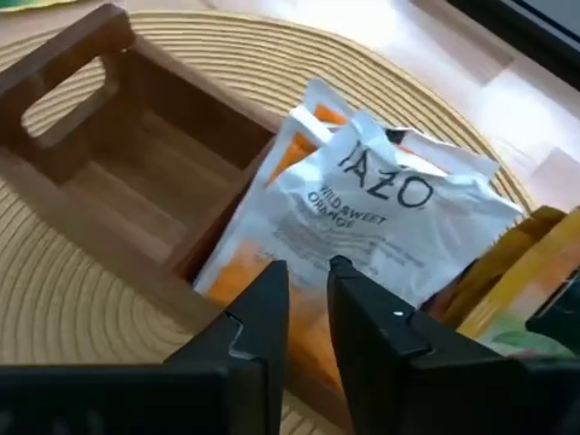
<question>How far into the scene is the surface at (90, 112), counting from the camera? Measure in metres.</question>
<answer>Maybe 0.176 m.</answer>
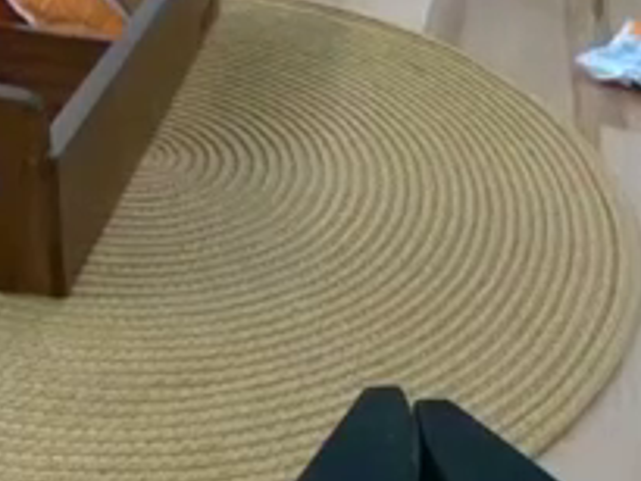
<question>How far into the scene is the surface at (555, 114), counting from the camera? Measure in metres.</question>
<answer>Maybe 0.448 m.</answer>
